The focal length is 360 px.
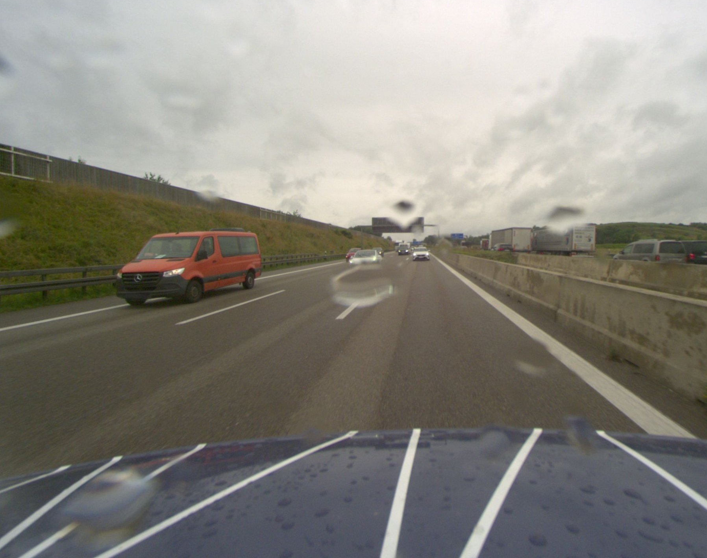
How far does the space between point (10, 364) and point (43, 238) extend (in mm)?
17366

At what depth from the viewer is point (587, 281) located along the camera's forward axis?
12547mm

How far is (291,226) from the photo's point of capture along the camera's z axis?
63174mm

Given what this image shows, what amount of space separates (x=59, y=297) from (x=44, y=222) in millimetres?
10275

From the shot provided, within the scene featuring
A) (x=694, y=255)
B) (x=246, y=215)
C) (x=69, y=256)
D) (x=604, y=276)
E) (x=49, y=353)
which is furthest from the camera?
(x=246, y=215)

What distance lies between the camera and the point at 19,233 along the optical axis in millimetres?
20643

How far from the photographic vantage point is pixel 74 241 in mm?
22621

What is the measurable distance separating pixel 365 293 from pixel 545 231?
3896cm

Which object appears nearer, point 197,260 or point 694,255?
point 197,260

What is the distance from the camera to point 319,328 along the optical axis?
790 centimetres

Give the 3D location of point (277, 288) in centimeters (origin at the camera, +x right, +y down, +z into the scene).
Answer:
(-302, 35, 1618)

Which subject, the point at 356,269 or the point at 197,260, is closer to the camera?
the point at 197,260

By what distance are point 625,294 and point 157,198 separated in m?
39.2

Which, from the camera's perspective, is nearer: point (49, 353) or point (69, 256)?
point (49, 353)

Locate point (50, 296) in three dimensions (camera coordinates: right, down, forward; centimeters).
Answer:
(-1053, 50, 1515)

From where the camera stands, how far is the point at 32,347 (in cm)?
820

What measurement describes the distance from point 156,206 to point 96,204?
6.15m

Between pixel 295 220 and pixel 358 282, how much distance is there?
5881 cm

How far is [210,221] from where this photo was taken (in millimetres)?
39420

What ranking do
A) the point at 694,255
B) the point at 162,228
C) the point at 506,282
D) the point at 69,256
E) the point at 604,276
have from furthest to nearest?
the point at 162,228 → the point at 69,256 → the point at 694,255 → the point at 604,276 → the point at 506,282

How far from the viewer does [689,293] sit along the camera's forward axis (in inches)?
292

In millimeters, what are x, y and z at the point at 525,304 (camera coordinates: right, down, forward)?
(4133, 630, 8019)

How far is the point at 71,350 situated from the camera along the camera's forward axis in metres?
7.61
